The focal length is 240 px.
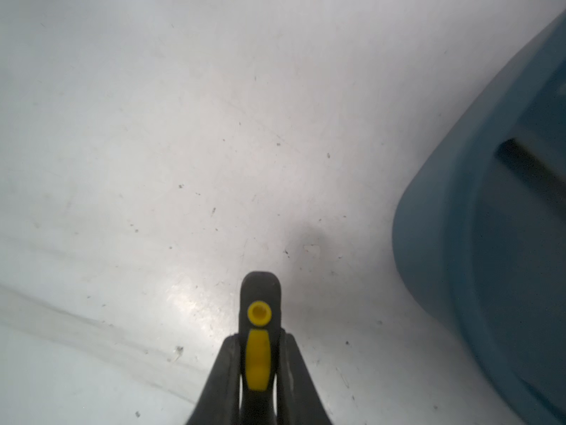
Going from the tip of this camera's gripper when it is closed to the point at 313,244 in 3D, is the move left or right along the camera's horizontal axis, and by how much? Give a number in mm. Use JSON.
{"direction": "right", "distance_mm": 25}

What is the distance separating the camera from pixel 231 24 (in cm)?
13.5

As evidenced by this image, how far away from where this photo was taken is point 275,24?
13.4cm

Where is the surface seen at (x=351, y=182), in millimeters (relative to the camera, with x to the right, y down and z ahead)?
(34, -14, 127)

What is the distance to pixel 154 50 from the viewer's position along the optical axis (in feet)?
0.442

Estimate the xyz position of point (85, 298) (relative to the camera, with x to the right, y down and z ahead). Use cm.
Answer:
(-11.5, 4.7, 12.7)

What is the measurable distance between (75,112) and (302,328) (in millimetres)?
178

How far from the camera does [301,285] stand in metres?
0.126

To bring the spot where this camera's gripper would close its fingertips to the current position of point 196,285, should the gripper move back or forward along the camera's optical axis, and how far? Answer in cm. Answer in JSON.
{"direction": "forward", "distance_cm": 3.2}

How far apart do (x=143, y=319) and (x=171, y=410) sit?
4.8 centimetres

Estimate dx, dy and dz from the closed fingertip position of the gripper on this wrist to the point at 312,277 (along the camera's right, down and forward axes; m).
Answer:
(0.024, -0.019, 0.032)

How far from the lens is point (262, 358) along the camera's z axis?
2.92 inches

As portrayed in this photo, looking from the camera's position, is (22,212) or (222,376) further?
(22,212)

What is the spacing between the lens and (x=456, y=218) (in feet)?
0.196

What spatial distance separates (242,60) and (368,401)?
0.595 ft

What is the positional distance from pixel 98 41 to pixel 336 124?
0.152 metres

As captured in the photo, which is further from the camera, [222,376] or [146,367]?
[146,367]

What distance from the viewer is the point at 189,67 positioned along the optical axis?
0.134m

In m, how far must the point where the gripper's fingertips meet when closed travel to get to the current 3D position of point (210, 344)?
0.046

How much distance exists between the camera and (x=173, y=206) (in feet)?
0.424

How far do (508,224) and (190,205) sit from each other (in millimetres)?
157

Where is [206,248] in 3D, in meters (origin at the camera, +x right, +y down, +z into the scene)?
(-0.043, 0.019, 0.128)

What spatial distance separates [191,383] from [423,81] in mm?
191

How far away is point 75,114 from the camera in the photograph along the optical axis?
0.437ft
